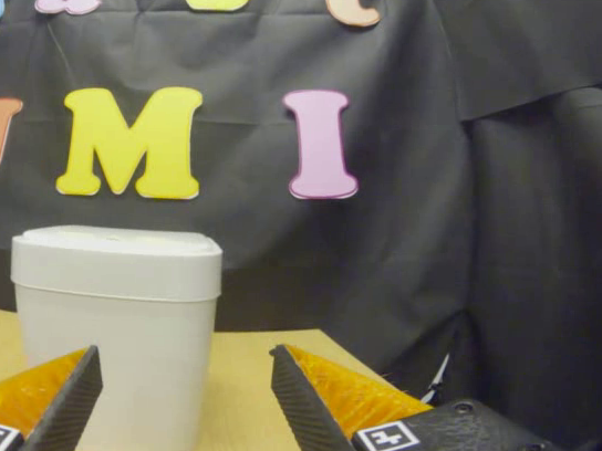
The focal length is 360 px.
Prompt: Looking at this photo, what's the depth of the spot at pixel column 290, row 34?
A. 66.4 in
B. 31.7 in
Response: B. 31.7 in

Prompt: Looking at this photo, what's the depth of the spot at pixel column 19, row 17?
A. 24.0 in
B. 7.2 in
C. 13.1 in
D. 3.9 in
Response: A. 24.0 in

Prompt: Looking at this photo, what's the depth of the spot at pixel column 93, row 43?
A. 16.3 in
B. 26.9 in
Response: B. 26.9 in

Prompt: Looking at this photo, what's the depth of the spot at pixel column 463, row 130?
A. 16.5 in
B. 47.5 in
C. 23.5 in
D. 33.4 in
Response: D. 33.4 in

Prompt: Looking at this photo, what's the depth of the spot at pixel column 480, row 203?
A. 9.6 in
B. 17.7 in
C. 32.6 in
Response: C. 32.6 in

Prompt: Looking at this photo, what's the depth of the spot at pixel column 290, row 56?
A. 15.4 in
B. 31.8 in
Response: B. 31.8 in

